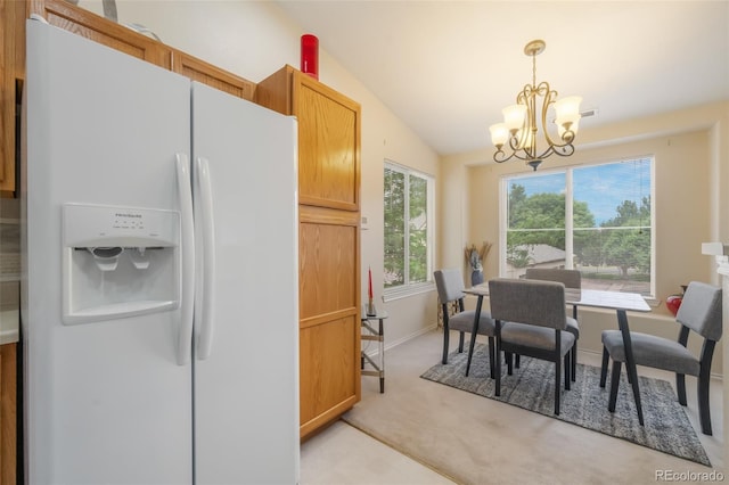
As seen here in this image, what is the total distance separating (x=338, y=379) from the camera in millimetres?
2029

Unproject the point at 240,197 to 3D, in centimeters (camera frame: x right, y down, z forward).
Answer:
(-48, -17, 116)

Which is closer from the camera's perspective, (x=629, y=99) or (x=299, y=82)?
(x=299, y=82)

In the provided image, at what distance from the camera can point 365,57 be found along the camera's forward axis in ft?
9.05

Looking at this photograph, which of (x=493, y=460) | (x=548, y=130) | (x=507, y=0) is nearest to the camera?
(x=493, y=460)

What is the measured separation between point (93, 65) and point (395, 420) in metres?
2.37

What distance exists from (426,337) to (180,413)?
3345mm

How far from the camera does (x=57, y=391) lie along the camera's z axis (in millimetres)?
779

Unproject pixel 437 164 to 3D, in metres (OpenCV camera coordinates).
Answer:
(1.10, -1.17, 4.51)

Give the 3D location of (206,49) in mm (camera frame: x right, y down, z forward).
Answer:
(-1001, -1225, 1904)

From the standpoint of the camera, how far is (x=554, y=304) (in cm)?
215

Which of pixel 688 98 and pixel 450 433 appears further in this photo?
pixel 688 98

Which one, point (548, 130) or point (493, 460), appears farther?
point (548, 130)

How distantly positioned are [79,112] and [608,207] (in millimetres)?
4633

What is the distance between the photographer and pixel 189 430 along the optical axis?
1009 millimetres

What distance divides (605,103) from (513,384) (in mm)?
2819

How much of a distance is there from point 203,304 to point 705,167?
455cm

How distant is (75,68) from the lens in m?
0.81

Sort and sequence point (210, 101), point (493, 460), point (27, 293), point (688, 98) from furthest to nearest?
point (688, 98)
point (493, 460)
point (210, 101)
point (27, 293)

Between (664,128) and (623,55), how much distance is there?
46.5 inches

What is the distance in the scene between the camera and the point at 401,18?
232 centimetres

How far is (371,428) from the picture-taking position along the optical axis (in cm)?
202

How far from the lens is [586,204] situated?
12.3ft
